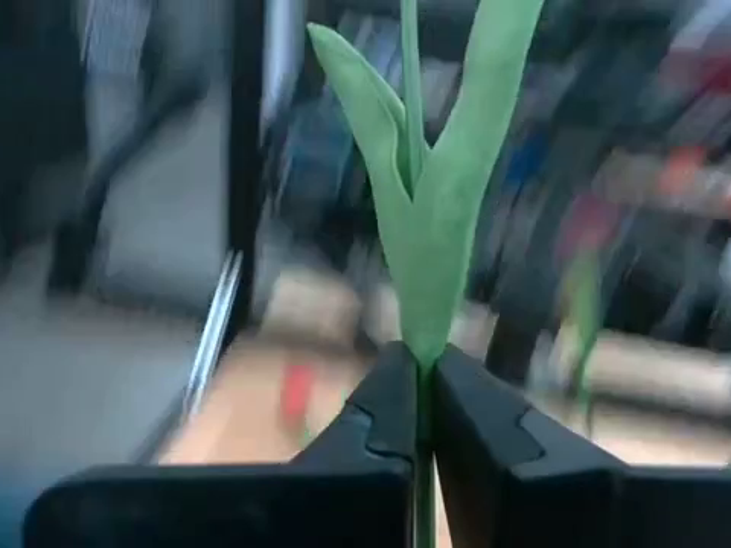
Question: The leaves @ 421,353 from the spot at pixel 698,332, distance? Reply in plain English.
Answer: It's about 94.7 in.

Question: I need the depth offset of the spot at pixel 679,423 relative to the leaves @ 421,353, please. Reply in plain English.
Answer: By about 20.8 in.

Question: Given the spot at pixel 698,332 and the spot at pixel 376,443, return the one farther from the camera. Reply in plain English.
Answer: The spot at pixel 698,332 sits farther back.

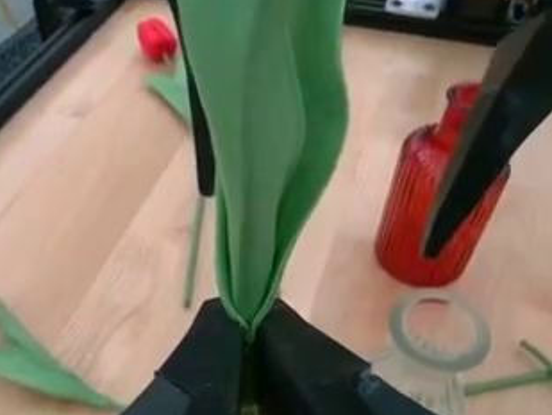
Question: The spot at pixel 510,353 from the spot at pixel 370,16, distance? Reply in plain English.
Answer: It's about 14.7 in.

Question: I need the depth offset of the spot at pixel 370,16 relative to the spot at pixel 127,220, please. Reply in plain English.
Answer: By about 7.7 in.

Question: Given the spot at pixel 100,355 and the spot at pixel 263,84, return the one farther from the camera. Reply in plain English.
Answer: The spot at pixel 100,355 sits farther back.

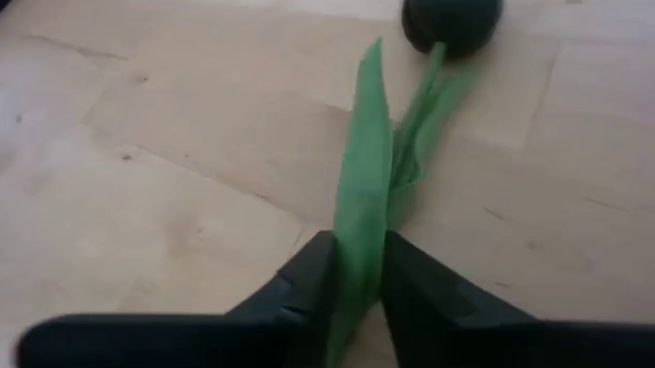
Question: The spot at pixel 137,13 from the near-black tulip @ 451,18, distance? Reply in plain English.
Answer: It's about 7.9 in.

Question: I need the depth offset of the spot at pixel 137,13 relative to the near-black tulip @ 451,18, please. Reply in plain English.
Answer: By about 4.2 in.

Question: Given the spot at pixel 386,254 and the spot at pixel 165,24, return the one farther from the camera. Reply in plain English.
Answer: The spot at pixel 165,24 sits farther back.

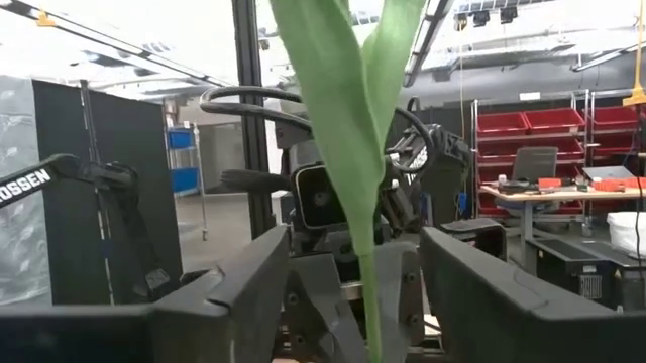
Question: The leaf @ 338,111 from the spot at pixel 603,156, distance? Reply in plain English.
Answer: It's about 183.7 in.

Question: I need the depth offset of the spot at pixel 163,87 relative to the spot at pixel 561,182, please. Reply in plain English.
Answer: By about 65.3 in.

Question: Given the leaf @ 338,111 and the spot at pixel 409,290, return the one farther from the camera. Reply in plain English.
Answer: The spot at pixel 409,290 sits farther back.

